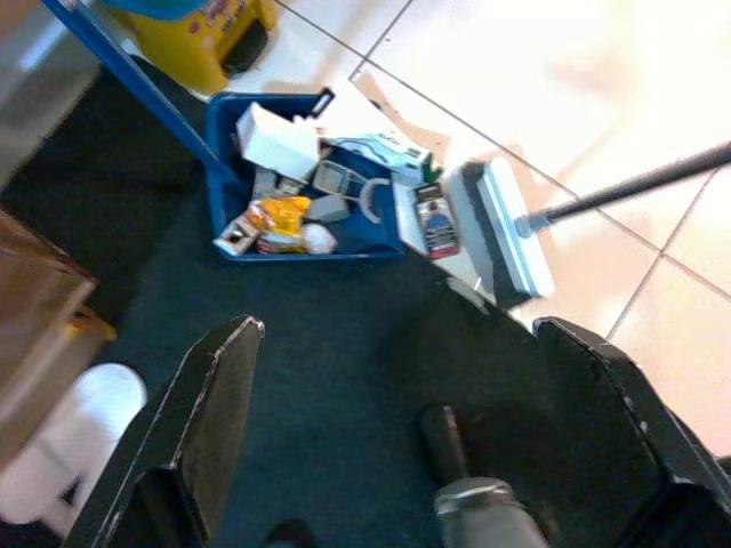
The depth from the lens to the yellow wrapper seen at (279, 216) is sixty-five centimetres.
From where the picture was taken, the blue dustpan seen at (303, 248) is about seventy centimetres away.
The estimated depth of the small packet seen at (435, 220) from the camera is seventy-four centimetres.
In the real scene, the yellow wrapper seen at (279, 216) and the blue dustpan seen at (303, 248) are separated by seven centimetres, point to point.
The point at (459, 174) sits seventy-nine centimetres from the camera.
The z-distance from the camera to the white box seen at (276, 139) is sixty-seven centimetres.
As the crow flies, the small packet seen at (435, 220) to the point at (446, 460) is thirty-six centimetres.
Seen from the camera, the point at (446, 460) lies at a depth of sixty-seven centimetres.
